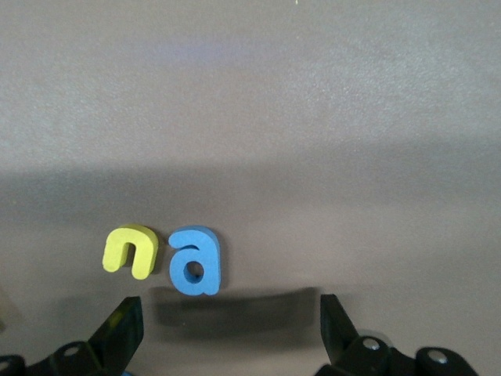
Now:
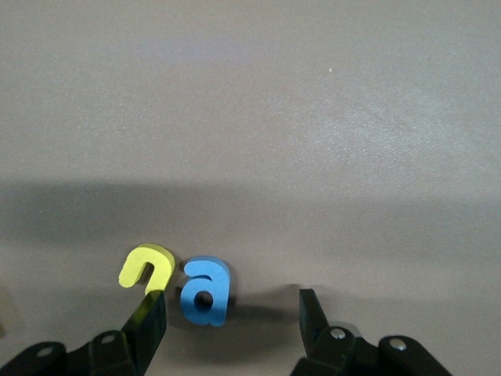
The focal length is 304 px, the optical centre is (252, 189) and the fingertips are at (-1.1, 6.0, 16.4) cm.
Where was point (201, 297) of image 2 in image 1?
[191, 267]
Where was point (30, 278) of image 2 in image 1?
[19, 270]
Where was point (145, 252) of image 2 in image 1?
[123, 233]
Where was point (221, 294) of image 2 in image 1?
[210, 262]
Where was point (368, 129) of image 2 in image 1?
[347, 64]
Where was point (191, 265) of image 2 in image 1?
[175, 237]
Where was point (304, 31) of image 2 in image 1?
out of view
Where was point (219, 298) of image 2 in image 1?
[209, 266]
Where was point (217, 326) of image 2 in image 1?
[211, 294]
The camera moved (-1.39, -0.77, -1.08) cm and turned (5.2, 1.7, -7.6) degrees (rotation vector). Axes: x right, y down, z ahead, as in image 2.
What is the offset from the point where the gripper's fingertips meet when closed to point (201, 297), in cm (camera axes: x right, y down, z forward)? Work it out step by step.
Same point in image 1: (191, 267)
Lens distortion: small
With the camera's turn undone = (191, 267) rotated by (-5.2, -1.7, 7.6) degrees = (168, 288)
Parallax in x = 168 − 201 = -33 px
Pixels from centre = 168 − 252 = -84 px
Depth = (focal length × move right − pixels from centre × move ahead) / parallax = (304 × (-1.39) − (-84) × (-1.08)) / (-33) = (-422.56 − 90.72) / (-33) = -513.28 / (-33) = 15.6 cm
Right of the camera = (x − centre x) × depth / focal length = (201 − 252) × 15.6 / 304 = -2.6 cm
Down from the camera = (y − centre y) × depth / focal length = (297 − 189) × 15.6 / 304 = 5.5 cm
Offset = (right, down, depth) − fingertips = (-2.6, 5.5, 15.6) − (-1.1, 6.0, 16.4) = (-1.5, -0.5, -0.8) cm
Between the fingers? yes
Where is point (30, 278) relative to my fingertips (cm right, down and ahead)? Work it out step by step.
Same point in image 1: (19, 270)
Lens distortion: small
With the camera's turn undone = (19, 270) rotated by (-5.2, -1.7, 7.6) degrees = (-13, 268)
Parallax in x = -13 − 30 = -43 px
Pixels from centre = -13 − 252 = -265 px
Depth = (focal length × move right − pixels from centre × move ahead) / parallax = (304 × (-1.39) − (-265) × (-1.08)) / (-43) = (-422.56 − 286.2) / (-43) = -708.76 / (-43) = 16.5 cm
Right of the camera ≈ -12.2 cm
Down from the camera ≈ 4.9 cm
Offset = (right, down, depth) − fingertips = (-12.2, 4.9, 16.5) − (-1.1, 6.0, 16.4) = (-11.1, -1.1, 0.1) cm
Between the fingers? no
